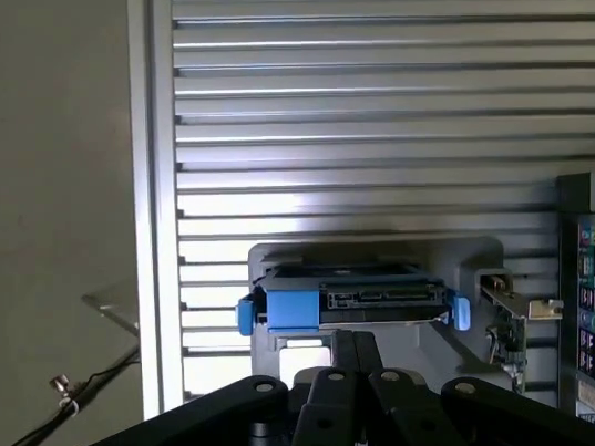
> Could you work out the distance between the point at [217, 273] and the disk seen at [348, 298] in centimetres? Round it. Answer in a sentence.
It comes to 19 centimetres.
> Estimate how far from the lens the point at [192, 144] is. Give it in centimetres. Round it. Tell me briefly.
Roughly 38 centimetres.
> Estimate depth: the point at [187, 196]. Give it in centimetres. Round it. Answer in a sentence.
It's about 38 centimetres away.
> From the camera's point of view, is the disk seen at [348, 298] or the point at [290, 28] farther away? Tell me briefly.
The point at [290, 28], by depth.
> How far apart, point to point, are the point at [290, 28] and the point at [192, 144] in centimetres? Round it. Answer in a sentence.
I get 13 centimetres.
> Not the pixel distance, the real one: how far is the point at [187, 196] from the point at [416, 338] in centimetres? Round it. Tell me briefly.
23 centimetres or so.
